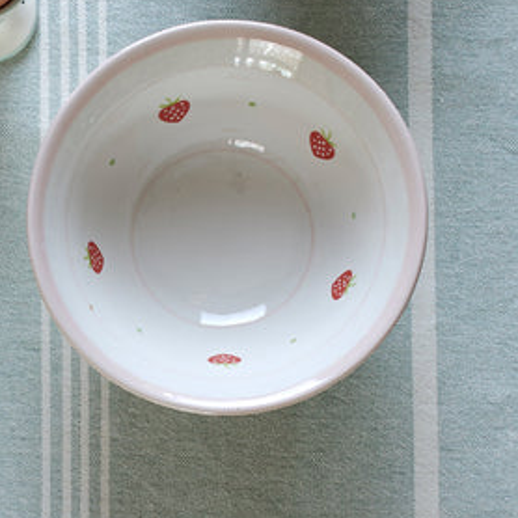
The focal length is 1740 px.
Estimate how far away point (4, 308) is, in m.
0.797
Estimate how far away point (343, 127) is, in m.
0.740
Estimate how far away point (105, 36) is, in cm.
80.6
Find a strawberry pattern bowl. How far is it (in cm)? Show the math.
Location: (226, 218)
Edge pixels: (40, 282), (416, 151)
Apparent span = sqrt((416 - 40)^2 + (282 - 151)^2) = 398 px
True span: about 17.2 cm
Depth = focal length * true span / apparent span = 1740 * 17.2 / 398 = 75.2 cm
